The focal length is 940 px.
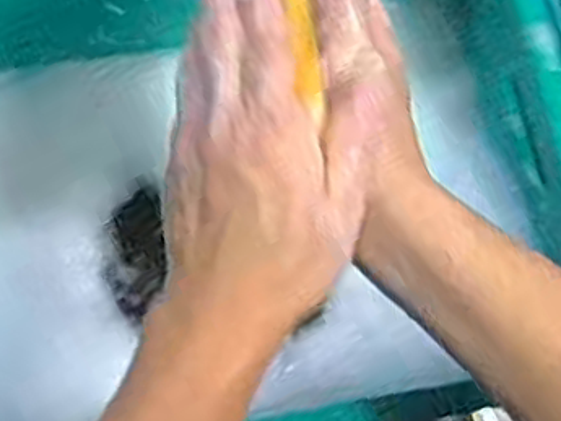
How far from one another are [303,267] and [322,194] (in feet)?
0.108

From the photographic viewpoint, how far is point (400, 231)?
43.6 centimetres

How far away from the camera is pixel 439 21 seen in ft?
2.559

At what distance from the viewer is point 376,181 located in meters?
0.436

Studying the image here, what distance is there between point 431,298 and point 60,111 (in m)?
0.470

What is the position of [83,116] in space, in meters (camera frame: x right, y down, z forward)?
(-0.174, -0.084, 0.831)

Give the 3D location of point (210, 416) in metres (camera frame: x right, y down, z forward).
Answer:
(-0.030, 0.089, 0.414)

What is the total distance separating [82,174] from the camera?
822mm

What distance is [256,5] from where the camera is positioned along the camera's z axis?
42.7cm

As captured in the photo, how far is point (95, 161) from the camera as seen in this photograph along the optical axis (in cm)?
83.2

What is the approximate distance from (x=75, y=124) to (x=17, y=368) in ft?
0.714

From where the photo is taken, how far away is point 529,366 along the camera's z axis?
42.8cm

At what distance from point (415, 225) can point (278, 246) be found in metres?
0.068

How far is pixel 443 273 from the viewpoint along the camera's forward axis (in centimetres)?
43.3

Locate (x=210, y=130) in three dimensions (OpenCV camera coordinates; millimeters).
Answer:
(-32, -36, 424)

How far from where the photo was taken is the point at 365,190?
1.418 ft
